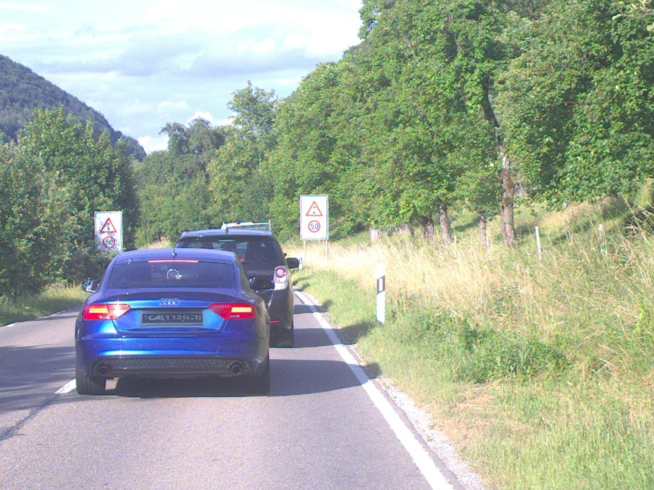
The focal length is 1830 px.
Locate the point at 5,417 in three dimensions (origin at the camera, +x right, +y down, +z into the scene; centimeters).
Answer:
(-273, 145, 1552)

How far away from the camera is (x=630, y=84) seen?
36310mm

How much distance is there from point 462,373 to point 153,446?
17.7 ft

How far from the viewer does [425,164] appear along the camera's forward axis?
54.9 m

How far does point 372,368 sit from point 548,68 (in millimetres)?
18071

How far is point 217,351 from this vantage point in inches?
645

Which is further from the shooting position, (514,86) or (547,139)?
(514,86)

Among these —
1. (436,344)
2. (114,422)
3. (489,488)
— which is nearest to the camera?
(489,488)

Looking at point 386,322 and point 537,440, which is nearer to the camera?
point 537,440

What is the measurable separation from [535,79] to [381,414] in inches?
926

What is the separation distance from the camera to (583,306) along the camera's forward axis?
23.7m

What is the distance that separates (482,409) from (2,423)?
400 cm

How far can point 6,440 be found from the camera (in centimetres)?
1364

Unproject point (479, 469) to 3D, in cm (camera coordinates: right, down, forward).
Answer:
(101, 148, 1217)

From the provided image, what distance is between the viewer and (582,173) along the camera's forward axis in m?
38.0

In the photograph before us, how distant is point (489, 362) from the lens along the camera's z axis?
18217 mm

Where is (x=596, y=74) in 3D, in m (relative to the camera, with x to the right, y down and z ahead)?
(5.52, -3.47, 37.61)

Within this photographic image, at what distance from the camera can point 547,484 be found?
410 inches

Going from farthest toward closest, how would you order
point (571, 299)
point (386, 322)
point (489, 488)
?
point (386, 322) → point (571, 299) → point (489, 488)

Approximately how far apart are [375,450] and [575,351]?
6333 millimetres

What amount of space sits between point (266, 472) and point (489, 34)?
30351mm

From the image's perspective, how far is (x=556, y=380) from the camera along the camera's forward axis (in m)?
18.1

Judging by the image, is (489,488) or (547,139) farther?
(547,139)
